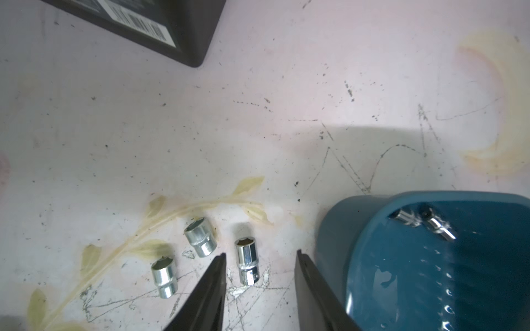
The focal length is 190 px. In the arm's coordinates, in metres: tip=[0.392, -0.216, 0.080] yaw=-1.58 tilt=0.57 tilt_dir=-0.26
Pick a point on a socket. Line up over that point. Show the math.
Socket: pixel (247, 265)
Spot straight below the gripper: (249, 230)
Offset right in the image ≈ -0.003 m
Offset up in the image ≈ -0.020 m
Image right, in the arm's axes = (cos(yaw), sin(yaw)) = (cos(-1.58), sin(-1.58)) = (-0.009, -1.000)
Image up, in the arm's axes = (-sin(yaw), cos(yaw)) = (1.000, -0.009)
Move = offset right * image right + offset up * image up = -0.003 * (-0.009, -1.000) + (-0.020) * (1.000, -0.009) = (-0.020, 0.003) m
Goal = tip + move = (0.392, -0.216) + (-0.020, 0.003) = (0.372, -0.213) m
Length of the move = sqrt((-0.020)^2 + 0.003^2) = 0.02022 m
Lined up before moving (within 0.02 m)? 0.02022 >= 0.02, so no
